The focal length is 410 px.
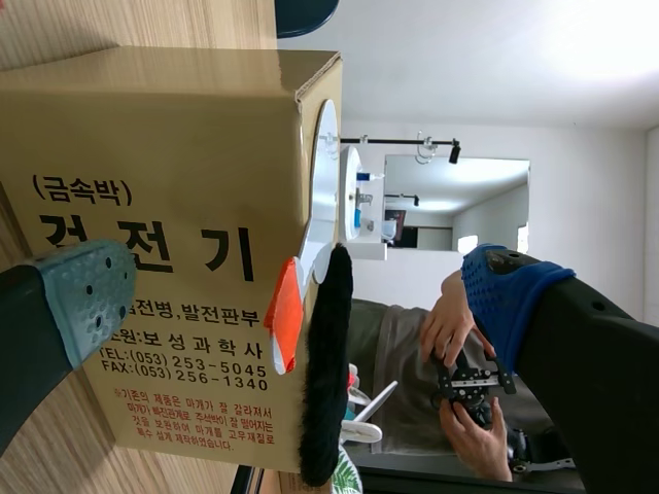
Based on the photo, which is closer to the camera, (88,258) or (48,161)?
(88,258)

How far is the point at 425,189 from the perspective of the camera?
2708 millimetres

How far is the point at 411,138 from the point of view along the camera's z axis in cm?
250.0

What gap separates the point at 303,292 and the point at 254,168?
39 millimetres

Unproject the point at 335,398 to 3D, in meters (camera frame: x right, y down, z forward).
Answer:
(0.000, 0.064, 0.166)

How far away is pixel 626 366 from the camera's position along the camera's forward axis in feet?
0.199

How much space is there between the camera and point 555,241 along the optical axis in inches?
93.75

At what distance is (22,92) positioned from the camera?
0.369 feet

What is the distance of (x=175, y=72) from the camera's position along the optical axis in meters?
0.130

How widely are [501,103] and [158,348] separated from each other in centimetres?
233.8

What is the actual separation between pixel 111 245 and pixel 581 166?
9.088ft

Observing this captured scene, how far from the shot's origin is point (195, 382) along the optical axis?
0.546 feet

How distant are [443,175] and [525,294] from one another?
263.8cm

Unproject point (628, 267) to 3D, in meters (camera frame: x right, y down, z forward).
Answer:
(1.708, 0.131, 2.315)

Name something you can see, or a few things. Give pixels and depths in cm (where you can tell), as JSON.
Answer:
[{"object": "black fur", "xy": [324, 381], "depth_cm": 15.2}, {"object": "white paddle", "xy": [321, 196]}, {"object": "cardboard box", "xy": [154, 154], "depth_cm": 11.5}]

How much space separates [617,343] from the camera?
0.206ft

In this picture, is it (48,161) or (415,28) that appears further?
(415,28)

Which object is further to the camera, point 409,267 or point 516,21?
point 409,267
